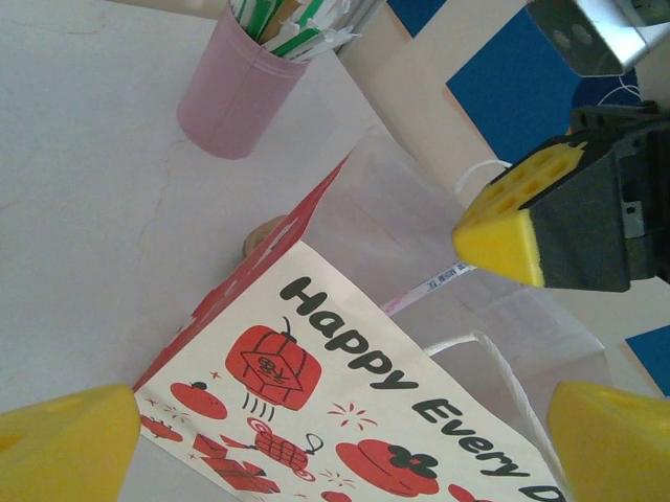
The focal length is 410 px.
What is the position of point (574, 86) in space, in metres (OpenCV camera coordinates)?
(0.374, -0.257, 0.638)

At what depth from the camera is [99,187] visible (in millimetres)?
400

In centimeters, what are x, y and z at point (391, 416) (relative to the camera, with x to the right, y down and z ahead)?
(2.5, 7.4, 18.3)

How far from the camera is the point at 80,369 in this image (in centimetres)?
31.7

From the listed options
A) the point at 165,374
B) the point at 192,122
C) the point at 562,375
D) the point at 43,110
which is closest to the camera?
the point at 165,374

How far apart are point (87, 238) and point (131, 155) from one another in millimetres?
116

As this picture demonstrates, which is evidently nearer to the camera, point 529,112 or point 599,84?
point 599,84

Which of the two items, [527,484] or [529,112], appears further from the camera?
[529,112]

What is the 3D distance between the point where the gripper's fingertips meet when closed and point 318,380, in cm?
9.3

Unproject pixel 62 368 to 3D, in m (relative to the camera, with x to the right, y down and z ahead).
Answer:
(-0.208, 0.090, 0.310)

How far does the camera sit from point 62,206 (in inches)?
14.54

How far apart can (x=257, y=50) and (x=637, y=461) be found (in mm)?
427

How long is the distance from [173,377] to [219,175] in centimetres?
31.7

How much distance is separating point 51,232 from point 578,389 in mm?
403

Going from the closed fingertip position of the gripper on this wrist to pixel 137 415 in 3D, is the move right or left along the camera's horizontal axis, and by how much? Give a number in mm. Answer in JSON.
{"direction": "left", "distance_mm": 48}

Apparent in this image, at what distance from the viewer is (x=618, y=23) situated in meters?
0.14

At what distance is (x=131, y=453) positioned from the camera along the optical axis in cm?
9.3

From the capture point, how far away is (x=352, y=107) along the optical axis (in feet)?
2.53

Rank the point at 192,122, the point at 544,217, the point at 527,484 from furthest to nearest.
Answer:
the point at 192,122 → the point at 527,484 → the point at 544,217

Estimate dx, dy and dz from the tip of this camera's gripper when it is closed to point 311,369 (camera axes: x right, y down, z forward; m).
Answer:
(-0.012, 0.018, 0.087)

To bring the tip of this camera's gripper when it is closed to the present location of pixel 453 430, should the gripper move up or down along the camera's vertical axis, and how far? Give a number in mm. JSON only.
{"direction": "down", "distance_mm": 42}

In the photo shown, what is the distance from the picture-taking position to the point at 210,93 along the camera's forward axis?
452 millimetres

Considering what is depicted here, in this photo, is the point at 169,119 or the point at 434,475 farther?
the point at 169,119

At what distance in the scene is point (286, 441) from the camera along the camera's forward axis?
0.23 m

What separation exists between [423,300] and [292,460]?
13.3 cm

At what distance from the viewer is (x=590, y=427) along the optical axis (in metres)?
0.08

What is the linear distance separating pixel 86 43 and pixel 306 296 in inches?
19.67
